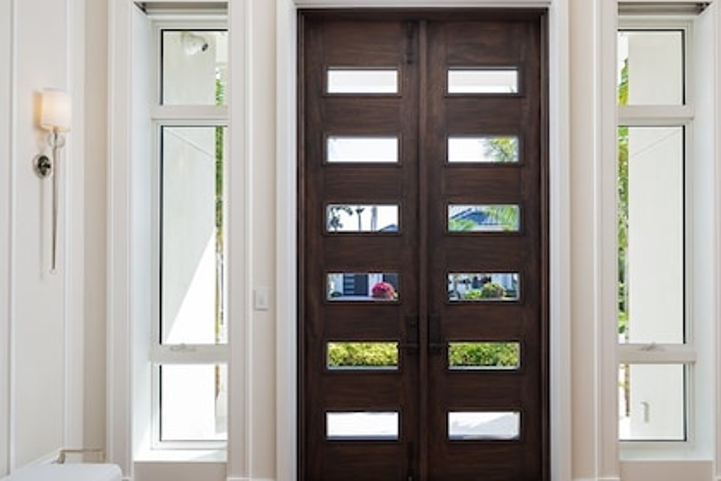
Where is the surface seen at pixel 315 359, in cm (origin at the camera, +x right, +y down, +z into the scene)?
(-25, 67, 395)

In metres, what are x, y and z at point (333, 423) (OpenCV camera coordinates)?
(-0.14, 1.03, 3.98)

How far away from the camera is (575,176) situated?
3.58 m

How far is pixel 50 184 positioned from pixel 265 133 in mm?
1055

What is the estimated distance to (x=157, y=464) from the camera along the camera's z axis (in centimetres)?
379

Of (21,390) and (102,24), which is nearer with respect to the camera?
(21,390)

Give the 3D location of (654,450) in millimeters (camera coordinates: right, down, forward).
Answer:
(1641, 1172, 3753)

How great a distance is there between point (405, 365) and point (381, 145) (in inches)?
49.4

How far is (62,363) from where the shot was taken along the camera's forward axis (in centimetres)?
358

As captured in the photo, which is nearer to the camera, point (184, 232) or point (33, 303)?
point (33, 303)

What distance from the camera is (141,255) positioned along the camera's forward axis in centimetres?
386

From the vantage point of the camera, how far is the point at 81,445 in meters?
3.79

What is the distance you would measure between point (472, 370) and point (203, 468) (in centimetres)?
154

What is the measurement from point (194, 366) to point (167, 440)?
0.44 m

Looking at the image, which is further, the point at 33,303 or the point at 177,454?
the point at 177,454

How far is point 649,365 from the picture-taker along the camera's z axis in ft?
12.4

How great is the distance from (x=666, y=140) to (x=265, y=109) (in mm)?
2246

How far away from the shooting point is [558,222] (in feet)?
11.8

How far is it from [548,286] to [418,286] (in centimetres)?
73

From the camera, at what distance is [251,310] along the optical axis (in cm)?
372

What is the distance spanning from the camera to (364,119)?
3922 millimetres
